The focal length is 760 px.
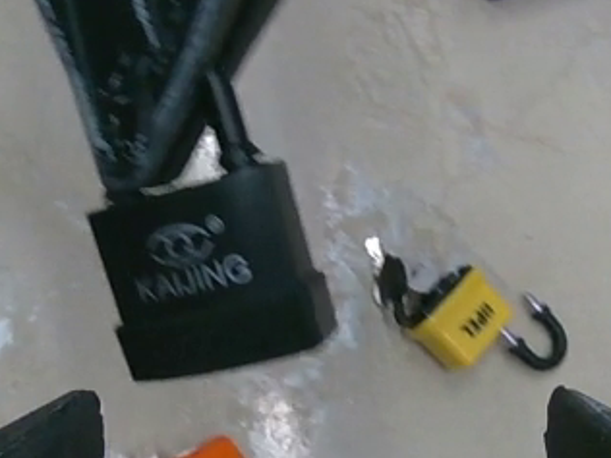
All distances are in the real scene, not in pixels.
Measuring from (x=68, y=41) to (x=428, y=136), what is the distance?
0.288 m

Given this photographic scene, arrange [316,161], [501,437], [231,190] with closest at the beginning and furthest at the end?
[231,190], [501,437], [316,161]

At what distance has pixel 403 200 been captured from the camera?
428 mm

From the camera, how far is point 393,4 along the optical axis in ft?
1.527

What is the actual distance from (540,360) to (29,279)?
0.881 feet

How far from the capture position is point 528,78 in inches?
18.33

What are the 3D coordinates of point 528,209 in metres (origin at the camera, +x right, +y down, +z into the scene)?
(0.129, -0.011, 0.439)

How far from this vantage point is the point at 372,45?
45.5 centimetres

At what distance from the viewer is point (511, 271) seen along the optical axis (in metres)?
0.425

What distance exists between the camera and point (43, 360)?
14.57 inches

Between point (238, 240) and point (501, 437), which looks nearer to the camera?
point (238, 240)

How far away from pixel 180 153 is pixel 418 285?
0.243 meters

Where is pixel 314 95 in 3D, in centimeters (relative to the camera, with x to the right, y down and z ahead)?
(0.5, -7.4, 43.8)

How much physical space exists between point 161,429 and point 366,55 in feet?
0.788

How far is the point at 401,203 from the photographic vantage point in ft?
1.399

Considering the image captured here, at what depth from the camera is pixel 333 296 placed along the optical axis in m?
0.404

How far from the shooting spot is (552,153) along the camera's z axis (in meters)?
0.452

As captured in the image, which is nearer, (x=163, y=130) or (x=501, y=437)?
(x=163, y=130)

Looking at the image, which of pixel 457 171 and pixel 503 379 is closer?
pixel 503 379

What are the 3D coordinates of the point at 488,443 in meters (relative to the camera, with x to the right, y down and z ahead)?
(0.097, 0.114, 0.391)

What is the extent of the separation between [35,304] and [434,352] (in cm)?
20.2

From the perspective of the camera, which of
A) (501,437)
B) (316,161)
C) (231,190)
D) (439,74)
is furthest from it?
(439,74)
